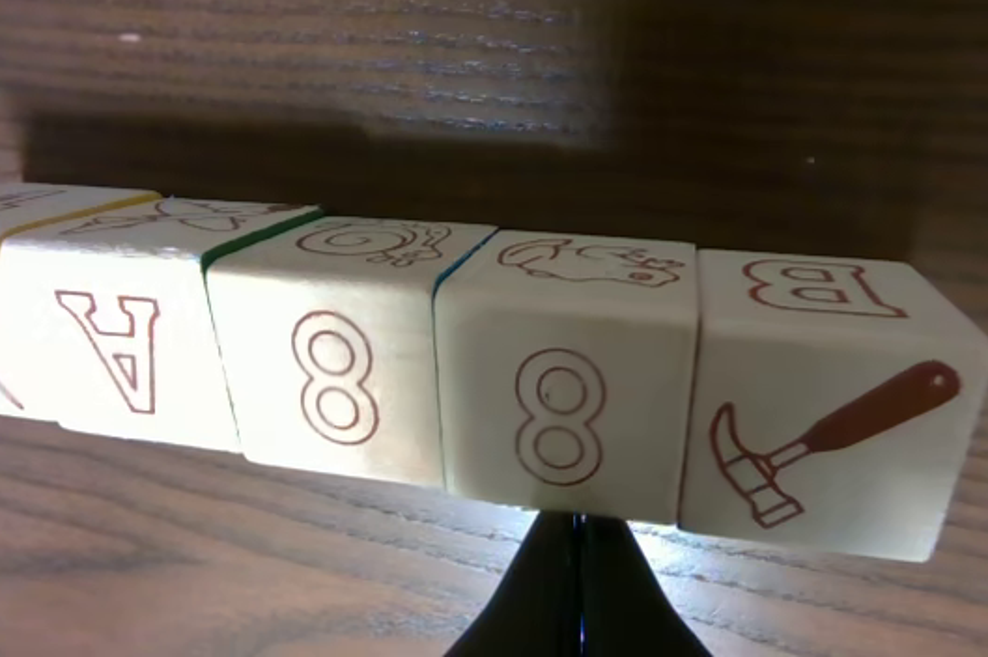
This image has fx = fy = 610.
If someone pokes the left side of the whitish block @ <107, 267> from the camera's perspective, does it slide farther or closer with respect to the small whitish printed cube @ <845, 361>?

closer

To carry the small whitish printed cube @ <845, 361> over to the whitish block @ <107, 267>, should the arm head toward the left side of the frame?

yes

